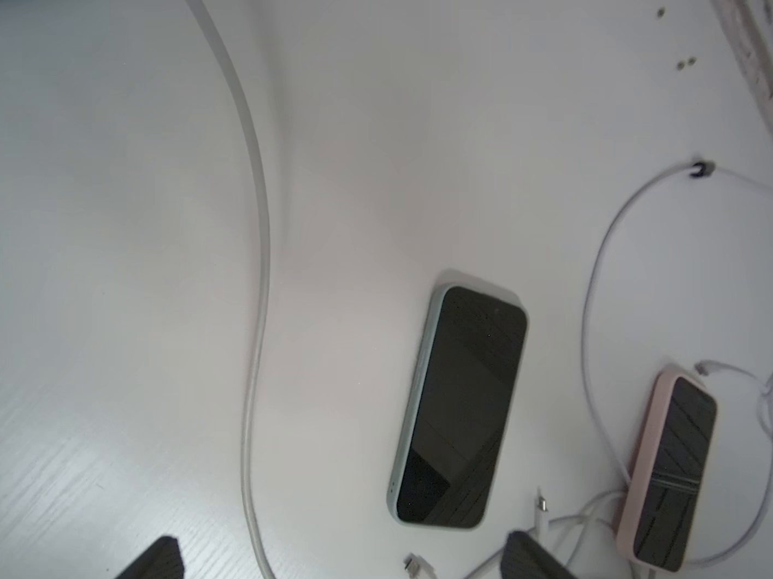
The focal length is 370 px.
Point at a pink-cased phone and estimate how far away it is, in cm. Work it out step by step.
Position in the image: (670, 470)
Endpoints: (645, 565), (692, 377)
Apparent size = sqrt((692 - 645)**2 + (565 - 377)**2) = 194 px
Physical size ~ 15.4 cm
Distance from the camera = focal length * physical size / apparent size = 370 * 15.4 / 194 = 29.4 cm
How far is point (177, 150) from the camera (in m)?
0.193
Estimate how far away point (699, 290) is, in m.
0.333
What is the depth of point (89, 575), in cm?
19.0
